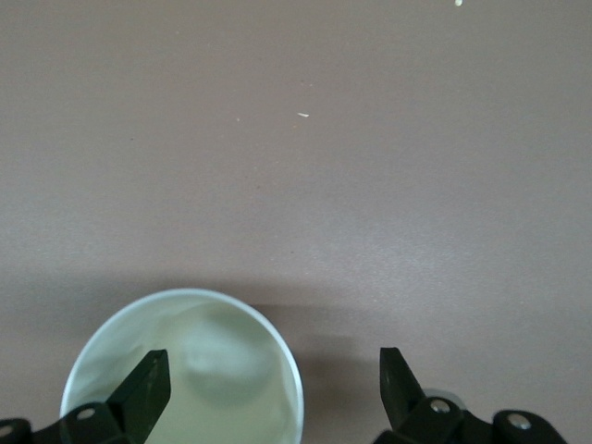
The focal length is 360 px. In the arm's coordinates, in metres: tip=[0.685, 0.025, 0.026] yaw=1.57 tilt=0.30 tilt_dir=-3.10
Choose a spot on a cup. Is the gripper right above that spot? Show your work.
Cup: pixel (235, 376)
Where the gripper would land: (276, 349)
Gap right in the image ≈ -0.022 m
Gap up in the image ≈ -0.016 m
Image right, in the arm's axes = (cos(yaw), sin(yaw)) = (cos(1.57), sin(1.57)) = (0.001, 1.000)
Image up, in the arm's axes = (-sin(yaw), cos(yaw)) = (-1.000, 0.001)
Move = gap right * image right + gap up * image up = -0.022 * (0.001, 1.000) + (-0.016) * (-1.000, 0.001) = (0.016, -0.022) m
Goal = tip + move = (0.685, 0.025) + (0.016, -0.022) = (0.701, 0.003) m
Distance to move = sqrt(0.016^2 + (-0.022)^2) = 0.027 m
Lined up (within 0.02 m)? 0.027 >= 0.02, so no
